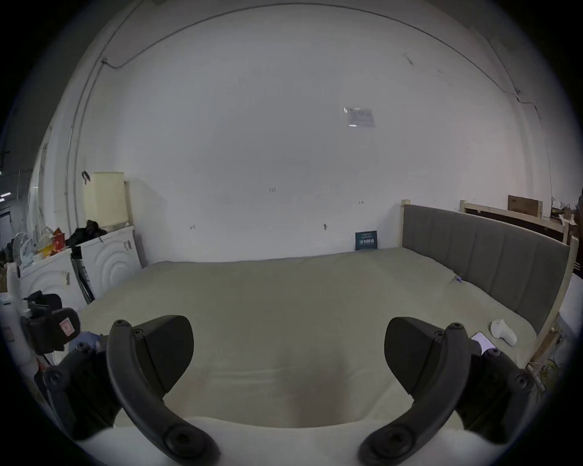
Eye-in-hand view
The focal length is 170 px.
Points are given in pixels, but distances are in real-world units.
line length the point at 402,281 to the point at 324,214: 674 mm
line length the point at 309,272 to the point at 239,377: 641 mm
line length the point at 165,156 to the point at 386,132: 1733 mm
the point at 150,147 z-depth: 1025 mm
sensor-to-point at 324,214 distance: 1162 mm
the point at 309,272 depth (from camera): 898 mm
